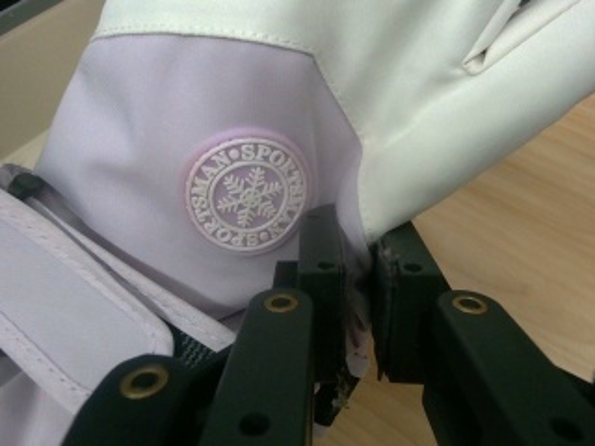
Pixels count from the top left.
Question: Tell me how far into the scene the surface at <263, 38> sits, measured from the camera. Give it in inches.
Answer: about 3.1 in

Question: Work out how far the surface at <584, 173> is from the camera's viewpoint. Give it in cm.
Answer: about 25.7 cm

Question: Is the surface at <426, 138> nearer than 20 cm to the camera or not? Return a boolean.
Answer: true

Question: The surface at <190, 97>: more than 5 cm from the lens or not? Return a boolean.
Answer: true

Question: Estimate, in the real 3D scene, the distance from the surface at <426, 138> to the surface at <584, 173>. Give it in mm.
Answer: about 238 mm

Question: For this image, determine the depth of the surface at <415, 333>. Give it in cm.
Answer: about 7.8 cm

